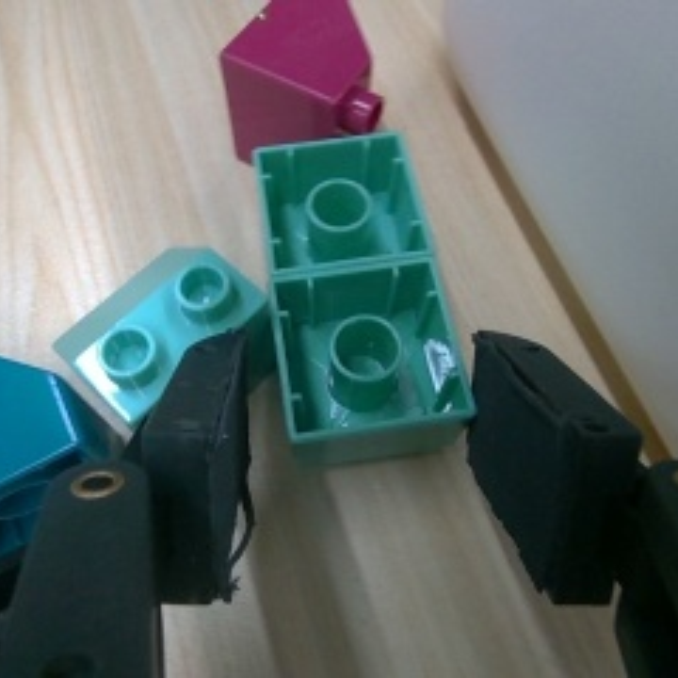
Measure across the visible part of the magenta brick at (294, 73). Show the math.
True span ≈ 3.2 cm
Edge pixels: (227, 88), (371, 58)
Span in pixels = √((371 − 227)² + (88 − 58)²) = 147 px
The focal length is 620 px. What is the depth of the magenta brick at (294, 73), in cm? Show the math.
Distance = focal length × true span ÷ span in pixels = 620 × 3.2 ÷ 147 = 13.5 cm
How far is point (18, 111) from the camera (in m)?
0.17
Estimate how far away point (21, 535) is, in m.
0.10
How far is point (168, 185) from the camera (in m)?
0.15
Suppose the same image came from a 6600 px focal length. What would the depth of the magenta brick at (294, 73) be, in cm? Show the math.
Distance = focal length × true span ÷ span in pixels = 6600 × 3.2 ÷ 147 = 143.7 cm
